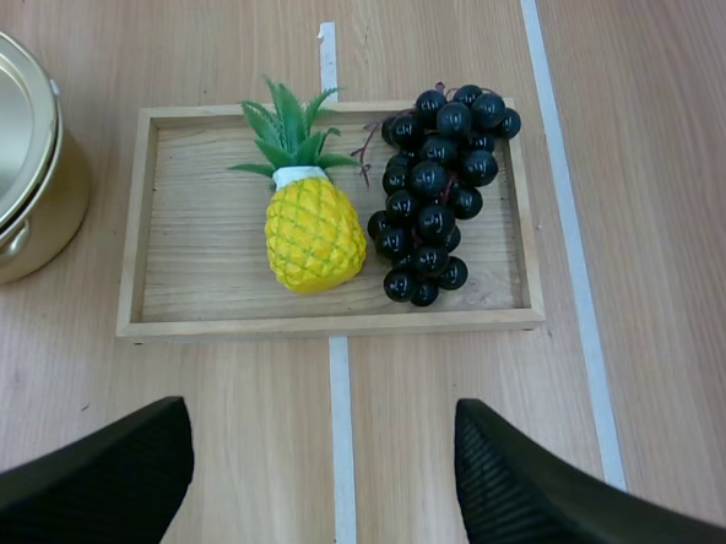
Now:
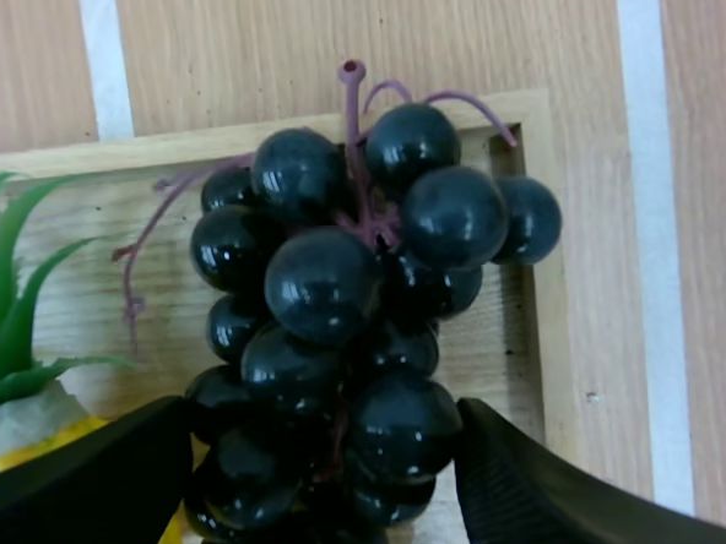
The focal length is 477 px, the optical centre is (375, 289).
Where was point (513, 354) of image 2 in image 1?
[503, 199]
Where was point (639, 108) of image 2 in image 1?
[547, 119]
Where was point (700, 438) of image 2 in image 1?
[587, 248]
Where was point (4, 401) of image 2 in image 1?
[314, 165]
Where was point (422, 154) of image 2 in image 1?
[474, 97]
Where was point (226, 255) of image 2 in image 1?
[406, 130]
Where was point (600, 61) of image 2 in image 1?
[531, 103]
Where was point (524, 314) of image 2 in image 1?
[507, 183]
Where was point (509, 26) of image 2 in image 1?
[496, 89]
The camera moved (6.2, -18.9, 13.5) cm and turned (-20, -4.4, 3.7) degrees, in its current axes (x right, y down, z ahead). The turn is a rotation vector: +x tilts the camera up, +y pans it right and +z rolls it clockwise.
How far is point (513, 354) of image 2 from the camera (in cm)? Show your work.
In image 1: (503, 199)
Lens distortion: small
With the camera's turn undone = (503, 199) rotated by (20, 4.4, -3.7) degrees = (553, -11)
Shift in y = -11 - 354 = -365 px
Pixels from centre = -11 - 289 = -300 px
Depth = (focal length × move down - pixels from centre × move ahead) / shift = (477 × (-18.9) - (-300) × 13.5) / (-365) = (-9015.3 - (-4050)) / (-365) = -4965.3 / (-365) = 13.6 cm
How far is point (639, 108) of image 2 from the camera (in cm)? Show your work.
In image 1: (547, 119)
Lens distortion: small
With the camera's turn undone = (547, 119) rotated by (20, 4.4, -3.7) degrees = (615, -134)
Shift in y = -134 - 108 = -242 px
Pixels from centre = -134 - 289 = -423 px
Depth = (focal length × move down - pixels from centre × move ahead) / shift = (477 × (-18.9) - (-423) × 13.5) / (-242) = (-9015.3 - (-5710.5)) / (-242) = -3304.8 / (-242) = 13.7 cm
